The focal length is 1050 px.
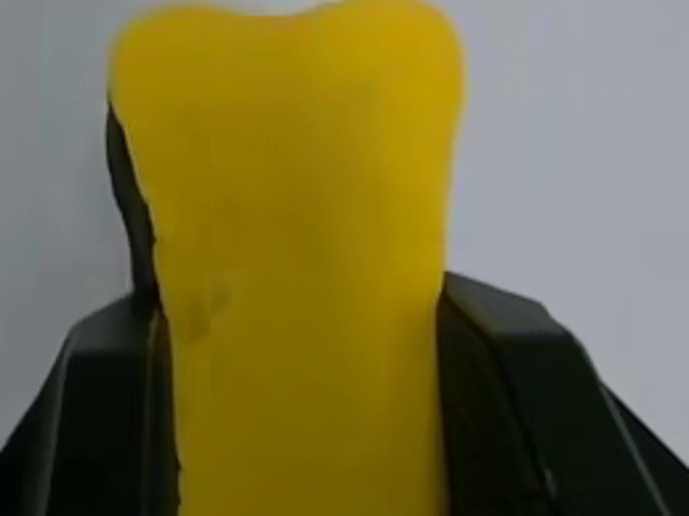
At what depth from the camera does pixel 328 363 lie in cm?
9.1

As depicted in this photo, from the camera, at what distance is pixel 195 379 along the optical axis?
0.090 m

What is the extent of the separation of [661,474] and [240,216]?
0.041 metres

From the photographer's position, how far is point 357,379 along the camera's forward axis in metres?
0.091

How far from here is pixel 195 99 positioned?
0.329ft

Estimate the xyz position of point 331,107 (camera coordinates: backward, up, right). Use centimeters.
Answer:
(-10.2, 1.4, -0.1)

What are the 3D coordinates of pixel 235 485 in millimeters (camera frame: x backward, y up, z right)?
(-88, -19, -9)

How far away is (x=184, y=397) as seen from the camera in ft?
0.294

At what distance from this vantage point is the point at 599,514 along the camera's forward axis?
0.227 ft

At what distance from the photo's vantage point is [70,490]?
0.221 feet

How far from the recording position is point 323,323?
3.64 inches

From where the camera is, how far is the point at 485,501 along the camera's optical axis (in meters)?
0.081

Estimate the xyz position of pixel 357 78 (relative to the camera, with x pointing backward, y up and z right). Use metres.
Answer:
(-0.104, 0.018, 0.001)
